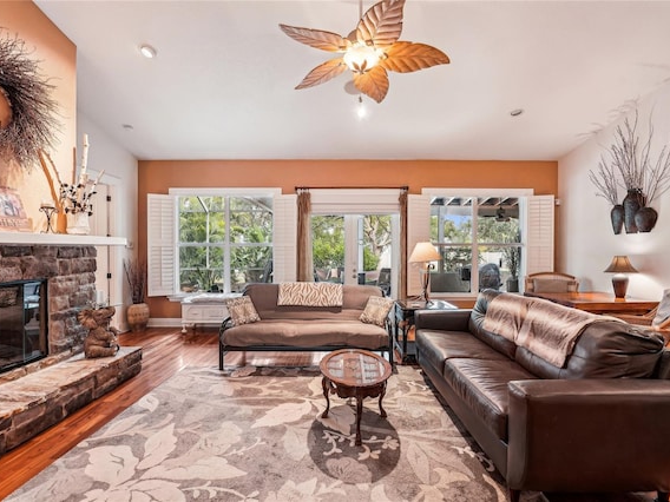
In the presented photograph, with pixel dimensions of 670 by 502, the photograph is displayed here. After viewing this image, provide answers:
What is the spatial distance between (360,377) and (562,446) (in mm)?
1127

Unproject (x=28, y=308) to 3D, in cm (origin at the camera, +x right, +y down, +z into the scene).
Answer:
(-259, 48, 269)

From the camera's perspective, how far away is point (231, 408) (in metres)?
2.55

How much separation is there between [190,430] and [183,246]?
12.1ft

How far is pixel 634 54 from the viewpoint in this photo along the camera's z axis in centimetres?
299

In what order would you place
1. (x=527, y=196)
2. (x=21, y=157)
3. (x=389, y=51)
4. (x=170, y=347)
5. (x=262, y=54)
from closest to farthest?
(x=389, y=51)
(x=21, y=157)
(x=262, y=54)
(x=170, y=347)
(x=527, y=196)

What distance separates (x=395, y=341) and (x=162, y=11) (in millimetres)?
4034

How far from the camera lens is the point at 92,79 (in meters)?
3.44

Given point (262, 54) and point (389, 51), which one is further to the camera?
point (262, 54)

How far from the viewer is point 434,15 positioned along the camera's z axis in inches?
105

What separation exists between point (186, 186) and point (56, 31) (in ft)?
8.04

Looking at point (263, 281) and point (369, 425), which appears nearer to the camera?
point (369, 425)

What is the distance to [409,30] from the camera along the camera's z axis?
279 centimetres

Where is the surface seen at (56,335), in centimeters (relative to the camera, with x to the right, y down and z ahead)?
(-248, 75, 282)

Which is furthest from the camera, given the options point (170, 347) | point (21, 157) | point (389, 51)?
point (170, 347)

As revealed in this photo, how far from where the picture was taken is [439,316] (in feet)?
10.7

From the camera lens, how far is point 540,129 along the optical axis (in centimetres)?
417

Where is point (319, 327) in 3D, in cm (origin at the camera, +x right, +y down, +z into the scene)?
(-17, 81, 331)

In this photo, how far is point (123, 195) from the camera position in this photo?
4.73 metres

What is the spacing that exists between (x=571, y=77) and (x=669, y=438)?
3.42 m

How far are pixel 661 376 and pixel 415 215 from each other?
3574 millimetres

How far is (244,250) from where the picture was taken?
5316 mm

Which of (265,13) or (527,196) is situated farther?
(527,196)
